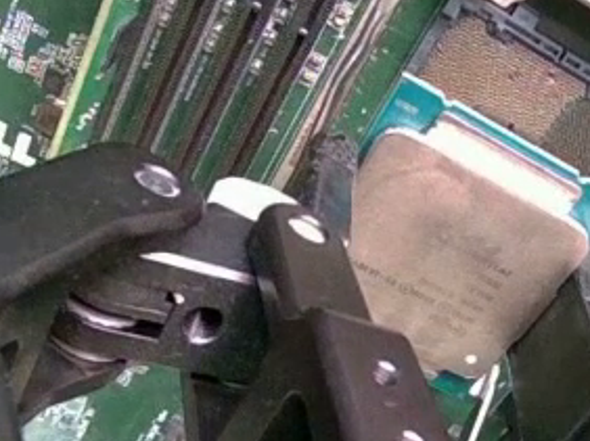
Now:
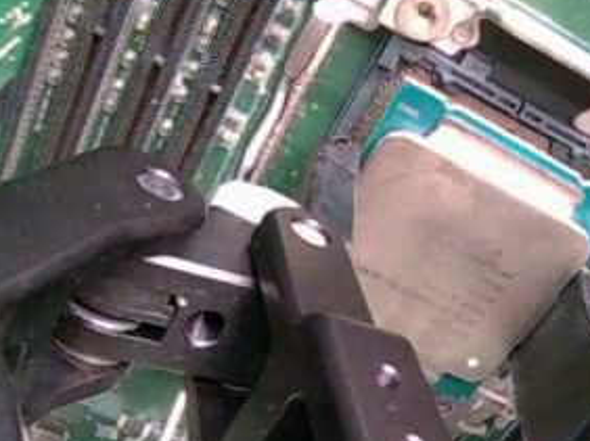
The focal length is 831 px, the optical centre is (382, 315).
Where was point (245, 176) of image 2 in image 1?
[322, 112]
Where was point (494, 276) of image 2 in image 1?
moved
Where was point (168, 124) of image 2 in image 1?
[258, 64]
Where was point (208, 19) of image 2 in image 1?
out of view
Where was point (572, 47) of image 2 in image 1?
out of view
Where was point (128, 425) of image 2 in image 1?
hidden
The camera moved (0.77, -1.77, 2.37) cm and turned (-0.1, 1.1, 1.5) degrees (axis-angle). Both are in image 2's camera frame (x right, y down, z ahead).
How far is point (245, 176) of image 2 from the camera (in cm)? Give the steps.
Match in image 1: (322, 112)
Lens distortion: small
Corrected for the turn = (322, 112) rotated by (0.1, -1.1, -1.5) degrees = (301, 112)
Shift in y = 112 − 176 = -64 px
Pixels from centre = 112 − 315 = -203 px
Depth = (focal length × move down − pixels from centre × move ahead) ÷ shift = (831 × (-1.77) − (-203) × 2.37) ÷ (-64) = (-1470.87 − (-481.11)) ÷ (-64) = -989.76 ÷ (-64) = 15.5 cm
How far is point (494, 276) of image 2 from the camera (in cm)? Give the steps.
Match in image 1: it moved, so can't triangulate
Estimated depth ≈ 14.7 cm
